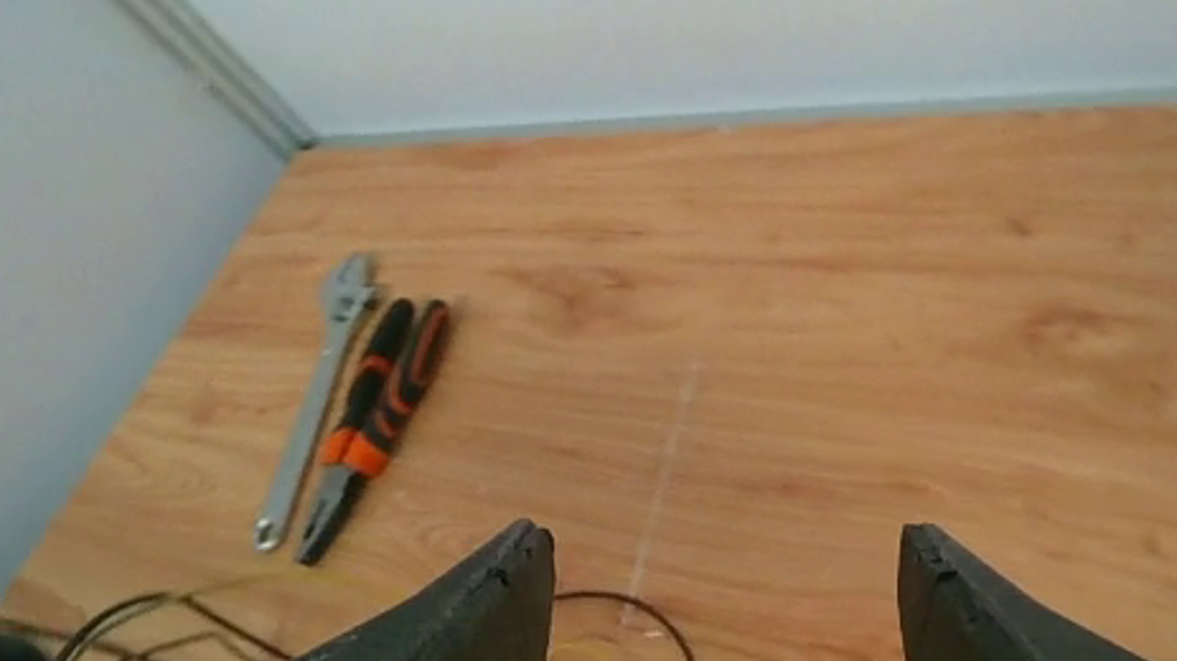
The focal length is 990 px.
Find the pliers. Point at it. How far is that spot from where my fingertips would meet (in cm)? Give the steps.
Where the fingertips would meet: pixel (687, 546), depth ≈ 14.9 cm
Pliers: pixel (400, 359), depth ≈ 66.3 cm
Ahead = object depth − fingertip depth = 66.3 − 14.9 = 51.4 cm
Right of the fingertips ≈ -21.5 cm
Down from the fingertips ≈ -5.7 cm
Total distance = √(ahead² + right² + down²) = √(51.4² + (-21.5)² + (-5.7)²) = 56.0 cm
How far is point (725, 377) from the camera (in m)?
0.568
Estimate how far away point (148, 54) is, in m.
0.853
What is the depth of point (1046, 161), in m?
0.553
